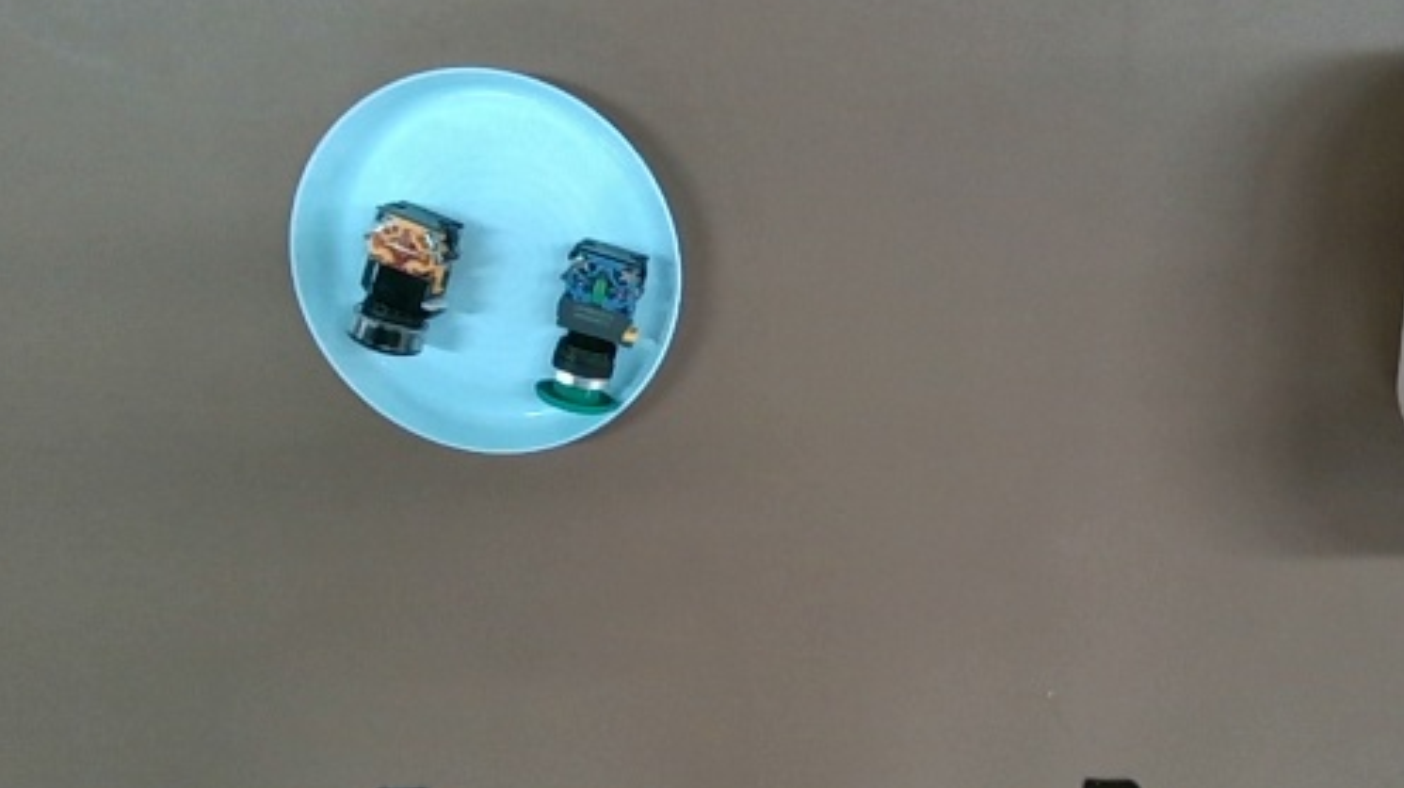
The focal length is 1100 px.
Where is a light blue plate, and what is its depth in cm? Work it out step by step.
Pixel: (495, 151)
Edges: (292, 261), (679, 261)
Size in pixels = 679 − 292 = 387 px
True size ≈ 18.6 cm
Distance = focal length × true size ÷ size in pixels = 1100 × 18.6 ÷ 387 = 52.9 cm
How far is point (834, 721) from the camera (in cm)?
60.8
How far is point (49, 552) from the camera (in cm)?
58.1
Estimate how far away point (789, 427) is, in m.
0.56
